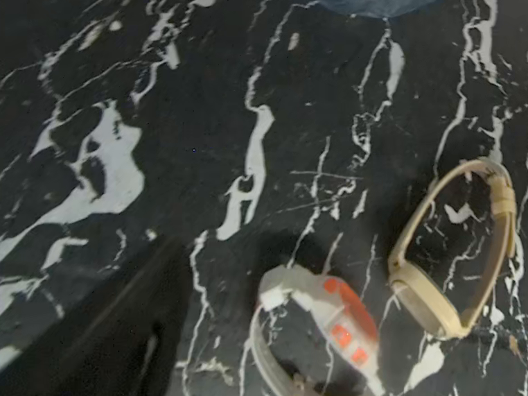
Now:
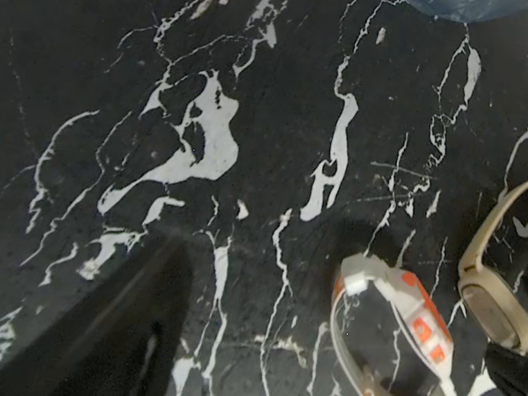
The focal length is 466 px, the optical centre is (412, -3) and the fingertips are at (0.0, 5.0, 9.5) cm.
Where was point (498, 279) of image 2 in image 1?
[421, 271]
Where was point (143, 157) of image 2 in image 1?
[37, 200]
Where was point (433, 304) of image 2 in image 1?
[362, 304]
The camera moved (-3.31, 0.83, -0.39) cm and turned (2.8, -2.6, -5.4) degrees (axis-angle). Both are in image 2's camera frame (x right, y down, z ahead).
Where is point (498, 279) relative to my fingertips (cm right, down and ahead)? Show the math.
In image 1: (421, 271)
Lens distortion: small
Without the rotation = (421, 271) rotated by (-2.8, 2.6, 5.4) degrees = (415, 303)
Parallax in x = 415 - 498 = -83 px
Pixels from centre = 415 - 412 = 3 px
Depth = (focal length * move right - pixels from centre * move ahead) / parallax = (466 * (-3.31) - 3 * (-0.39)) / (-83) = (-1542.46 - (-1.17)) / (-83) = -1541.29 / (-83) = 18.6 cm
Right of the camera ~ 3.5 cm
Down from the camera ~ 10.5 cm
From the fingertips = (right, down, depth) - fingertips = (3.5, 10.5, 18.6) - (0.0, 5.0, 9.5) = (3.5, 5.5, 9.1) cm
Between the fingers? no
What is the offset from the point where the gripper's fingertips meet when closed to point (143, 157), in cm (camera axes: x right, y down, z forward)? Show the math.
In image 1: (37, 200)
Lens distortion: small
Without the rotation = (37, 200) rotated by (-2.8, 2.6, 5.4) degrees = (46, 185)
Parallax in x = 46 - 143 = -97 px
Pixels from centre = 46 - 412 = -366 px
Depth = (focal length * move right - pixels from centre * move ahead) / parallax = (466 * (-3.31) - (-366) * (-0.39)) / (-97) = (-1542.46 - 142.74) / (-97) = -1685.2 / (-97) = 17.4 cm
Right of the camera ~ -10.1 cm
Down from the camera ~ 5.5 cm
From the fingertips = (right, down, depth) - fingertips = (-10.1, 5.5, 17.4) - (0.0, 5.0, 9.5) = (-10.1, 0.5, 7.9) cm
Between the fingers? no
